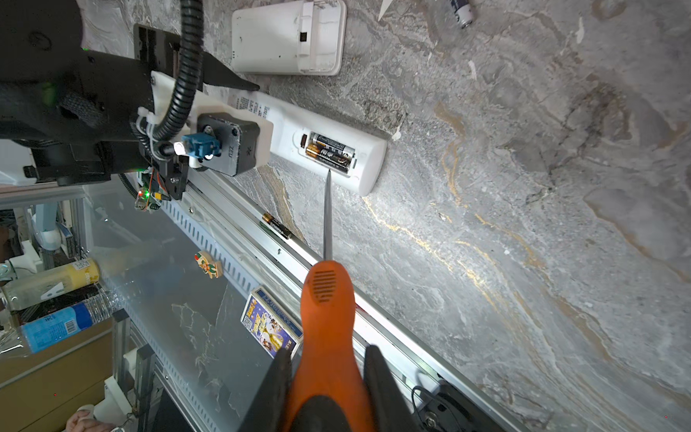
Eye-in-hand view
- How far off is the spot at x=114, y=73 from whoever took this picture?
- 0.164 m
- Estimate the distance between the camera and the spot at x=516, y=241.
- 0.202 m
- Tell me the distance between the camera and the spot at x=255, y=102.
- 0.254 m
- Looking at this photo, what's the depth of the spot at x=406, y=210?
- 0.234 m
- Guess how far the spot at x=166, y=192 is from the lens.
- 0.394 m
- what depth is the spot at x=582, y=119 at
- 0.172 m
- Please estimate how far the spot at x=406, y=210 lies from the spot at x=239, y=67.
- 0.220 m
